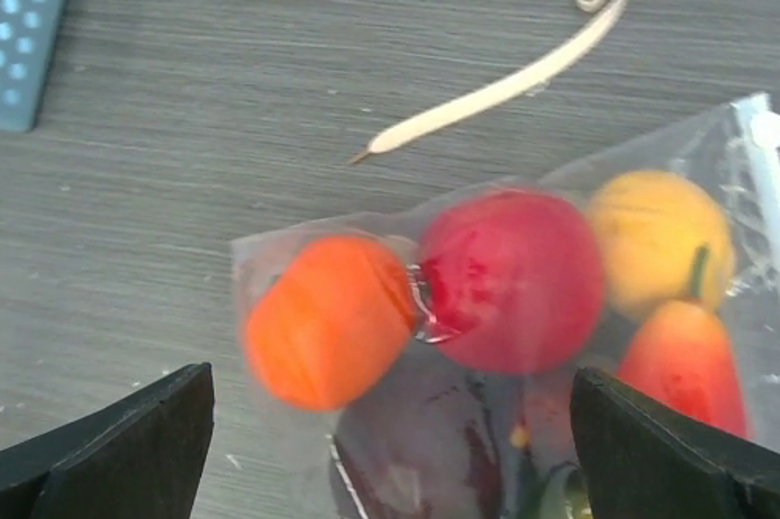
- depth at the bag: 9.4 in
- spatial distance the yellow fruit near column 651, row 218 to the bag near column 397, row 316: 4.2 in
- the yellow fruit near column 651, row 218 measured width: 2.0 in
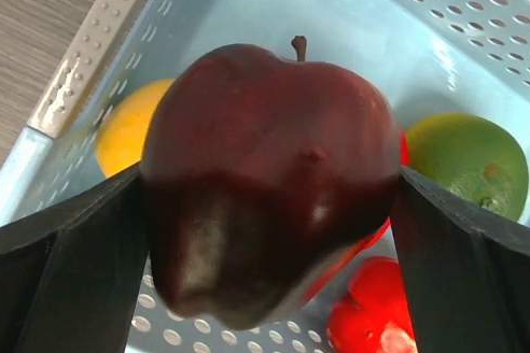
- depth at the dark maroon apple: 3.9 in
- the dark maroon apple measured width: 2.9 in
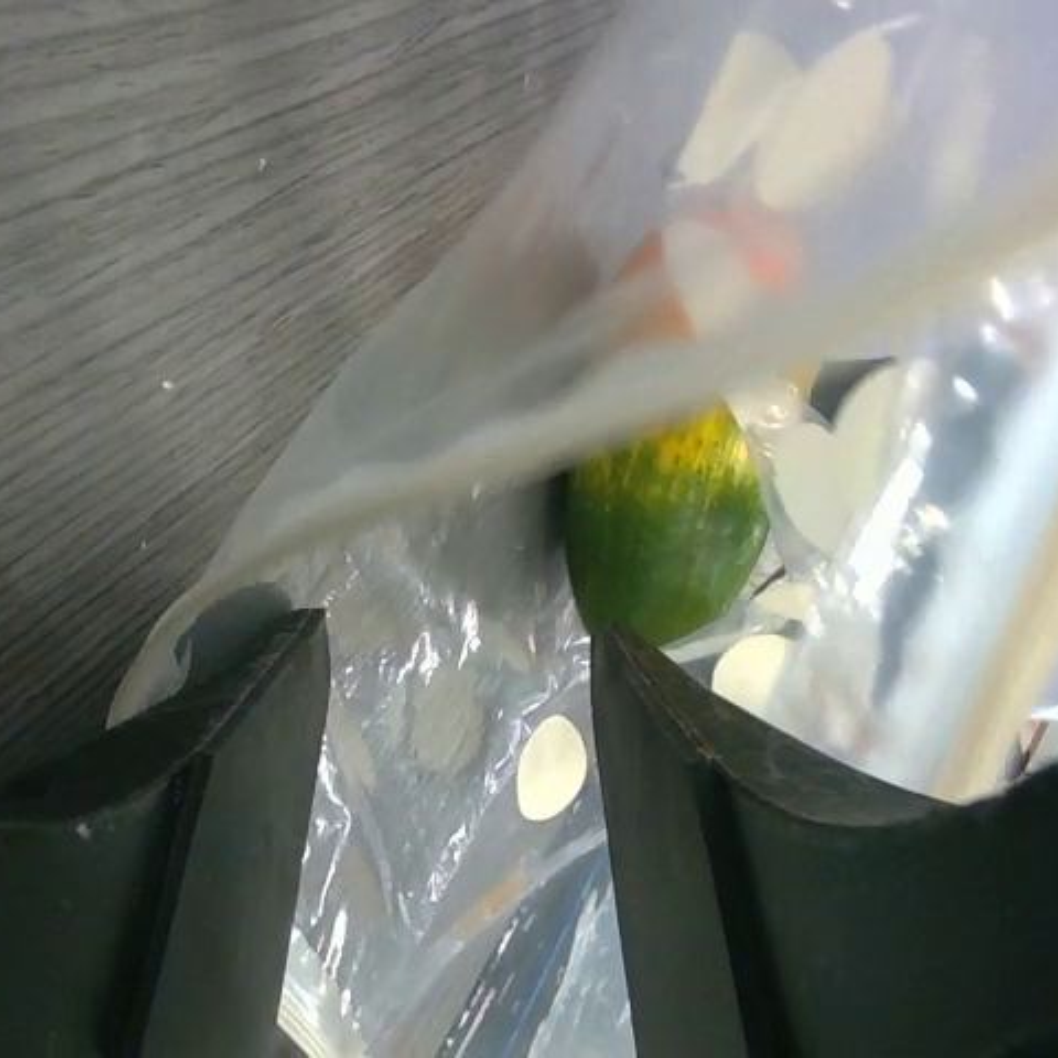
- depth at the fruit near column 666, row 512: 8.3 in
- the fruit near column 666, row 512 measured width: 2.1 in
